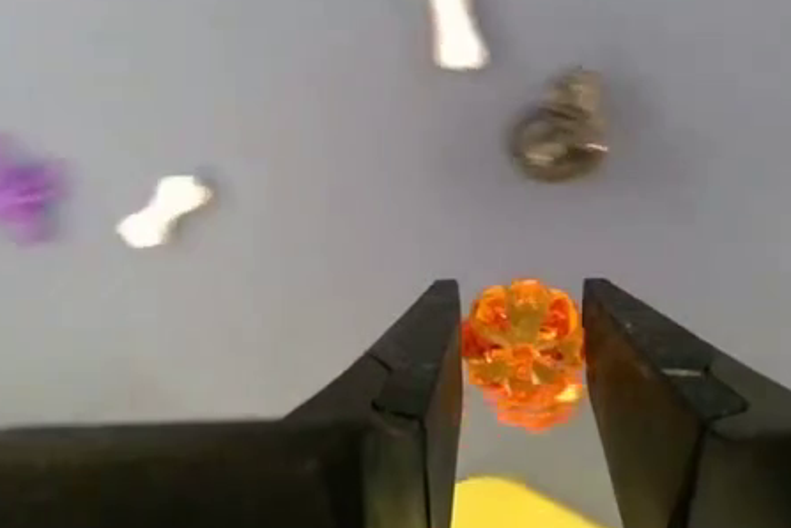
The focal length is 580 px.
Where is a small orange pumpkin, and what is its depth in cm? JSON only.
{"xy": [522, 355], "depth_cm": 9.8}
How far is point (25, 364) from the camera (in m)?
0.188
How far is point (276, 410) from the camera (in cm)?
17.3
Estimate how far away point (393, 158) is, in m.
0.144
